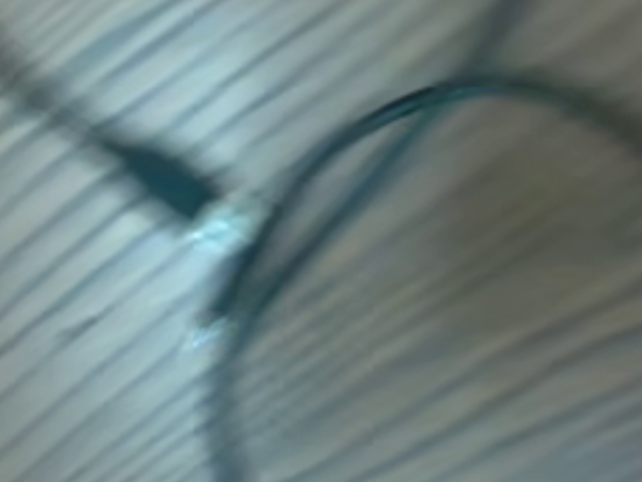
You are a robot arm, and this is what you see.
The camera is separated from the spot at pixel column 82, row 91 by 25 cm.
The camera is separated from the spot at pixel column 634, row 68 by 24 cm.
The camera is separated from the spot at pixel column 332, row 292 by 25 cm.
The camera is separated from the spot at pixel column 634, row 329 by 25 cm.
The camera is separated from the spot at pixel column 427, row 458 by 26 cm.
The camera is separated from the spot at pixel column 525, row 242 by 25 cm.
